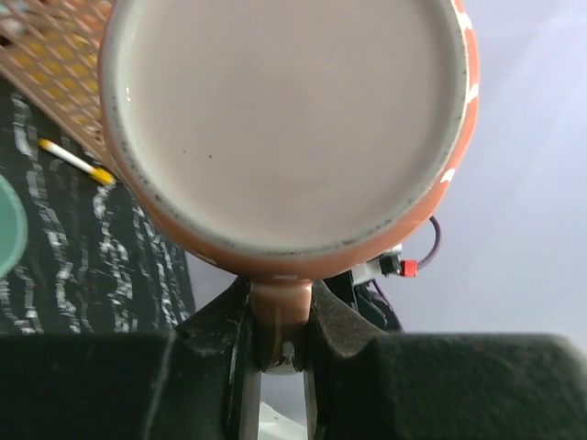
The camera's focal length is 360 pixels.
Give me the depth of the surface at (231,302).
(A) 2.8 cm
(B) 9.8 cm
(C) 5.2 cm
(B) 9.8 cm
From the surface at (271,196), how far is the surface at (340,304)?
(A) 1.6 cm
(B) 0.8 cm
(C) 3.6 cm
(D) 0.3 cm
(C) 3.6 cm
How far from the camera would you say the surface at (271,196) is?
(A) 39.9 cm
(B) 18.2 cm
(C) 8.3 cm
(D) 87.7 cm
(C) 8.3 cm
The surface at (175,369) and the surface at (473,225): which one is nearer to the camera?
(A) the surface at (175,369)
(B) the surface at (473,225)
(A) the surface at (175,369)
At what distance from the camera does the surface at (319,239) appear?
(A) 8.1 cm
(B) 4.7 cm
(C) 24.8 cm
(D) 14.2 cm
(A) 8.1 cm
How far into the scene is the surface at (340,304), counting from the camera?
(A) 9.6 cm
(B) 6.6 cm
(A) 9.6 cm
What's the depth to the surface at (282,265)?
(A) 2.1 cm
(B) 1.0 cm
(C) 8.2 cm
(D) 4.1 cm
(C) 8.2 cm
